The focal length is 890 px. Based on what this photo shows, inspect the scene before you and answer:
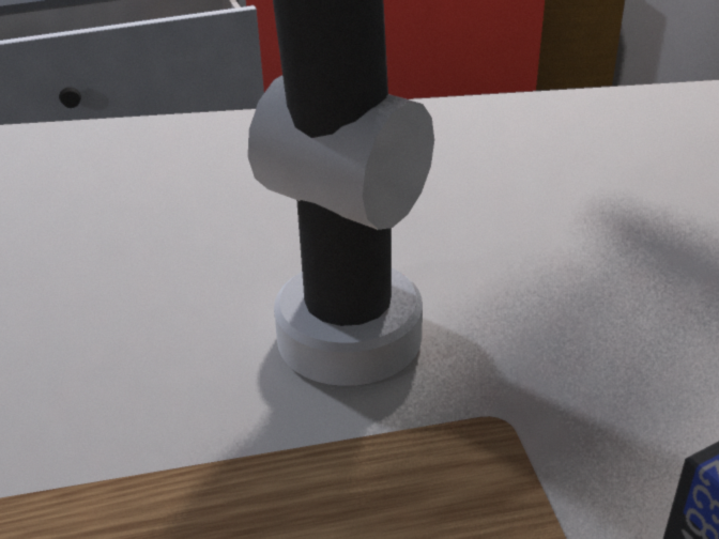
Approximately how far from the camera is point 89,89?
1.199 m

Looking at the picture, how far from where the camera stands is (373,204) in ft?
1.555

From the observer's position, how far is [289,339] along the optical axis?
546mm

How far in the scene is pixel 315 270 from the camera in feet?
1.731

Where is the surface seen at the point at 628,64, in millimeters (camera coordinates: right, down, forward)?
(815, -621, 2692)

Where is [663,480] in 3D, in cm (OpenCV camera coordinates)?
(16.6, 11.5, 48.4)

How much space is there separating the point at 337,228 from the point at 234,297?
0.497ft

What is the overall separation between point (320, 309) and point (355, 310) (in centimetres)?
2.2

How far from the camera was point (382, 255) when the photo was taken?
1.727ft

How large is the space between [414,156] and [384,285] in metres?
0.087

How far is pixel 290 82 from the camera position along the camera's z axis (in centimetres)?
46.0

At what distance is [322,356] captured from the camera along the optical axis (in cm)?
53.5

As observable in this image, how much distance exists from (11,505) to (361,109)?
281 millimetres

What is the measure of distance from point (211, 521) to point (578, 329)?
0.269 m

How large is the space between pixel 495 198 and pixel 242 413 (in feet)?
0.984

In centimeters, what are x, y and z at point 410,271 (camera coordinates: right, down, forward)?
(3.7, 0.1, 64.7)

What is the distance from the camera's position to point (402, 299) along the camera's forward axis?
0.563 metres

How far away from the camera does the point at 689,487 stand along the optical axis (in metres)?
0.231
